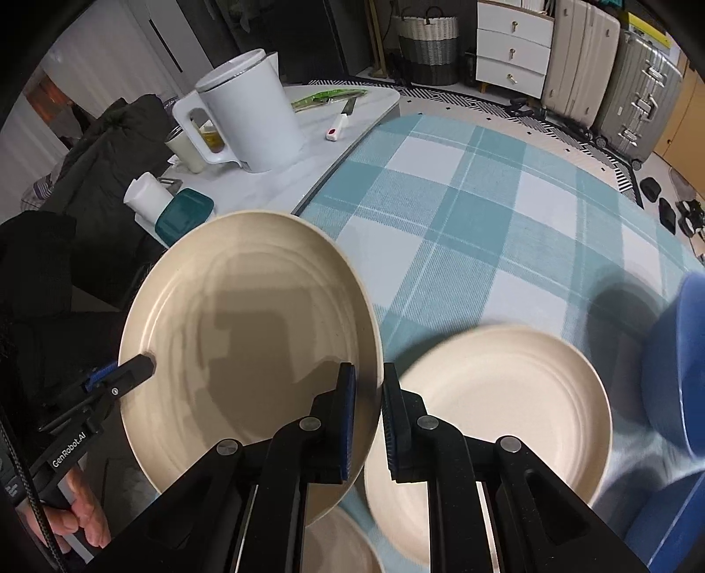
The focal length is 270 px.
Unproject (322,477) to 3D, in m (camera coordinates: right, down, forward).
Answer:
(-0.013, 0.051, 0.068)

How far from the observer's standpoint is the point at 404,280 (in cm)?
22.9

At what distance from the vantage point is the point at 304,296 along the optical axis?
0.521ft

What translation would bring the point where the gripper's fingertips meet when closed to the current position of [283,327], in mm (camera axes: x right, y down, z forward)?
(-50, -23, 28)

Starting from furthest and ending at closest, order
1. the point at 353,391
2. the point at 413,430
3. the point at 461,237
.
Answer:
the point at 461,237, the point at 353,391, the point at 413,430

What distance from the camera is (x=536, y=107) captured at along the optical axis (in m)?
0.87

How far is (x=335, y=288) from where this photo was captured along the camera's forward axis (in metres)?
0.15

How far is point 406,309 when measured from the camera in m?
0.22

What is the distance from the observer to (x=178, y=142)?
0.40m

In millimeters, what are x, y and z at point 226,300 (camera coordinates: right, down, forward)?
(-95, -3, 170)

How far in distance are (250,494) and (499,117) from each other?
4.632 ft

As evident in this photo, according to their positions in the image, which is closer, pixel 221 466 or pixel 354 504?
pixel 221 466

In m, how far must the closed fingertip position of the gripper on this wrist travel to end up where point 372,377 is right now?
0.009

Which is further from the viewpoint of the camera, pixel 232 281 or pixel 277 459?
pixel 232 281

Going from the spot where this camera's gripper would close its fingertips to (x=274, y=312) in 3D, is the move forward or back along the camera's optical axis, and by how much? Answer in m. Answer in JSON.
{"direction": "forward", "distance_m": 0.032}

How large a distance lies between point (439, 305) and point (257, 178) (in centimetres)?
42.3

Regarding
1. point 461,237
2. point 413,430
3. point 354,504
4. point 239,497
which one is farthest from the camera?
point 461,237

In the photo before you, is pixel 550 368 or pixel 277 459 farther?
pixel 550 368

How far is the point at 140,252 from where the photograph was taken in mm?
902

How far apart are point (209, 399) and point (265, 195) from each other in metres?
0.37

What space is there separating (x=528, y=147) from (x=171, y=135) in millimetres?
688

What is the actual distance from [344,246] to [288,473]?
217 mm

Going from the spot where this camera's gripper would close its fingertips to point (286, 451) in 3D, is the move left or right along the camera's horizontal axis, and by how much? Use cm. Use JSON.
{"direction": "left", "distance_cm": 2.3}

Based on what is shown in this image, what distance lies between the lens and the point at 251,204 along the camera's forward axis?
419 mm

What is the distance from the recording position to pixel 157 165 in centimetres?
79.2

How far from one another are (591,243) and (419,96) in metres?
1.28

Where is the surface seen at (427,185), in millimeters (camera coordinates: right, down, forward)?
(66, -127, 262)
